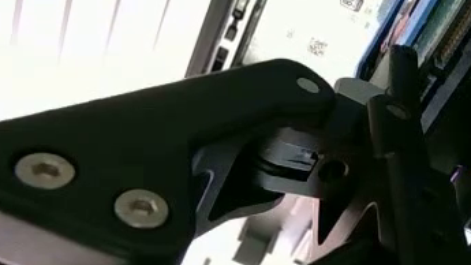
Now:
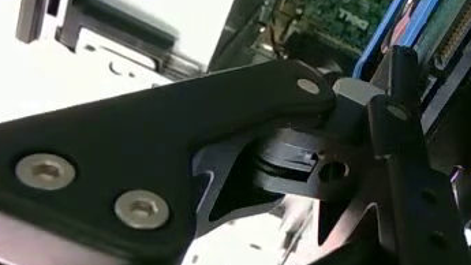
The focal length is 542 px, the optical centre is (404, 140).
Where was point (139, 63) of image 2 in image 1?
hidden
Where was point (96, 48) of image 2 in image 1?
hidden
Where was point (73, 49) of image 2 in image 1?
hidden
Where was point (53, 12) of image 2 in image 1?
hidden
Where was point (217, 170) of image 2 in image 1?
on the gripper
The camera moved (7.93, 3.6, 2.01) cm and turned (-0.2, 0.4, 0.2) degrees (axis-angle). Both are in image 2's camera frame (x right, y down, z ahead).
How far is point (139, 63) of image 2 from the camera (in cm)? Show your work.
Match in image 1: hidden, so can't triangulate
Estimated depth ~ 30.8 cm
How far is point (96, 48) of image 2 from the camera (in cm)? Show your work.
Match in image 1: hidden, so can't triangulate
Estimated depth ~ 30.3 cm
